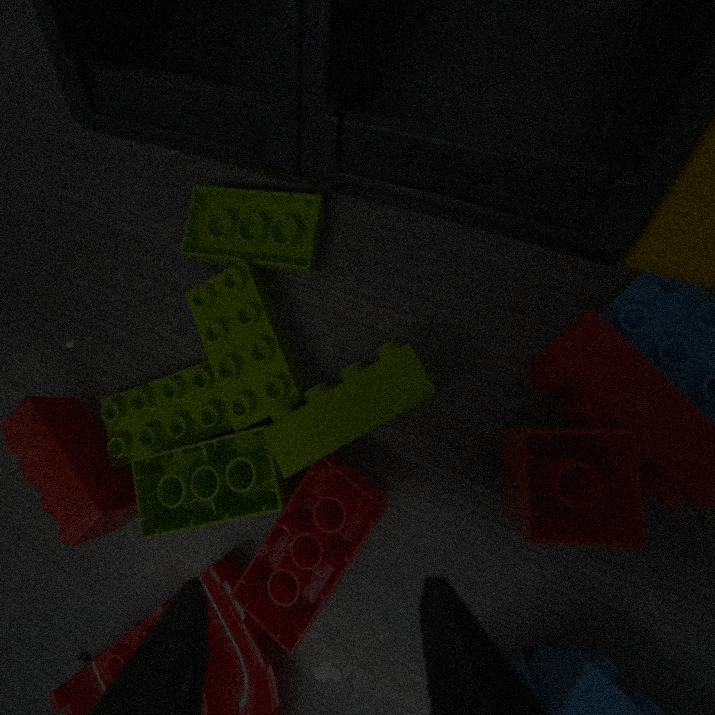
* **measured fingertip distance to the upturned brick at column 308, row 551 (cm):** 7.3
